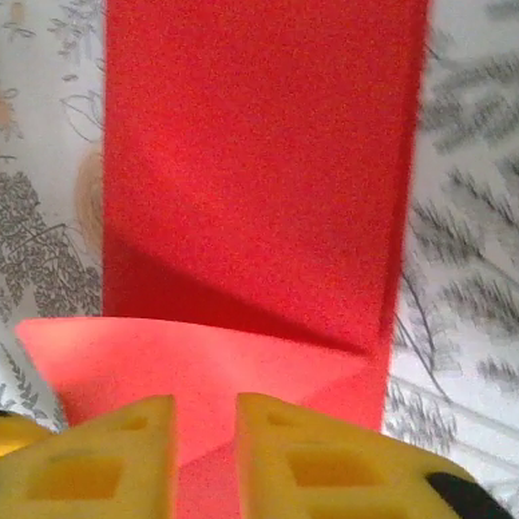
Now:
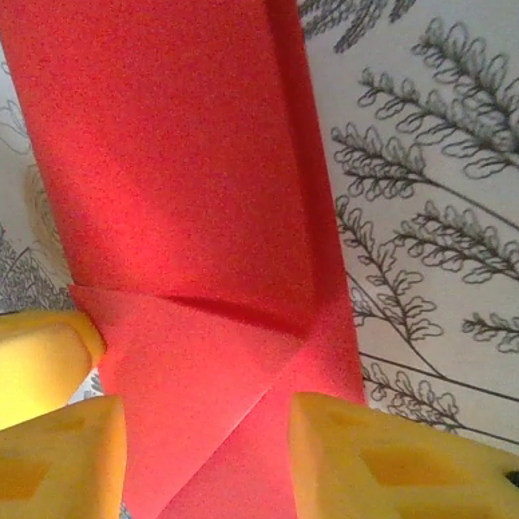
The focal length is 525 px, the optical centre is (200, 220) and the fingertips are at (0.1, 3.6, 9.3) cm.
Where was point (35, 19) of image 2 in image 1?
[154, 36]
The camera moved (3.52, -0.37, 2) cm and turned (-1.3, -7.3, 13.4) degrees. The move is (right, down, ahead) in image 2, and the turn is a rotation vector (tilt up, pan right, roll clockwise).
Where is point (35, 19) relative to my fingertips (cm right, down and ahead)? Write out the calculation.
In image 1: (154, 36)
Lens distortion: small
With the camera's turn undone = (154, 36) rotated by (1.3, 7.3, -13.4) degrees = (178, 32)
Shift in x = 178 − 35 = 143 px
Pixels from centre = 178 − 200 = -22 px
Depth = (focal length × move right − pixels from centre × move ahead) ÷ shift = (525 × 3.52 − (-22) × 2) ÷ 143 = (1848 − (-44)) ÷ 143 = 1892 ÷ 143 = 13.2 cm
Right of the camera = (x − centre x) × depth ÷ focal length = (35 − 200) × 13.2 ÷ 525 = -4.1 cm
Down from the camera = (y − centre y) × depth ÷ focal length = (19 − 220) × 13.2 ÷ 525 = -5.1 cm
From the fingertips = (right, down, depth) − fingertips = (-4.1, -5.1, 13.2) − (0.1, 3.6, 9.3) = (-4.2, -8.7, 3.9) cm
Between the fingers? no
